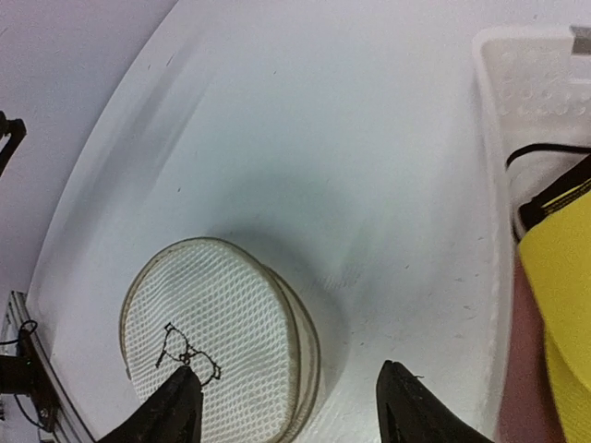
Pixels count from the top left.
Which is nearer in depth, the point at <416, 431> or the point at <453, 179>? point at <416, 431>
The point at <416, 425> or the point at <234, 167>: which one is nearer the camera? point at <416, 425>
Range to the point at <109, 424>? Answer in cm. 27.2
